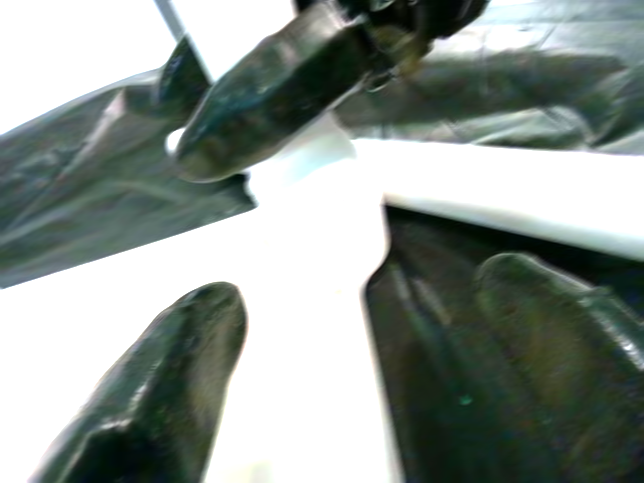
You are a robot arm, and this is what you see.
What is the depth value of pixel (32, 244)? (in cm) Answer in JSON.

{"value_cm": 25.2}

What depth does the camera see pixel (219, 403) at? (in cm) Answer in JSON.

{"value_cm": 8.1}

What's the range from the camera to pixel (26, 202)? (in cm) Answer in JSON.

{"value_cm": 28.9}

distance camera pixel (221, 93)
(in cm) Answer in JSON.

{"value_cm": 11.7}

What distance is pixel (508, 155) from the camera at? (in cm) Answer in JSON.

{"value_cm": 16.5}

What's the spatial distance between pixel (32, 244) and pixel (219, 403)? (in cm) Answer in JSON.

{"value_cm": 23.7}

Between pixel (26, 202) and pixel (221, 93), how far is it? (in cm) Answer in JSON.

{"value_cm": 25.3}

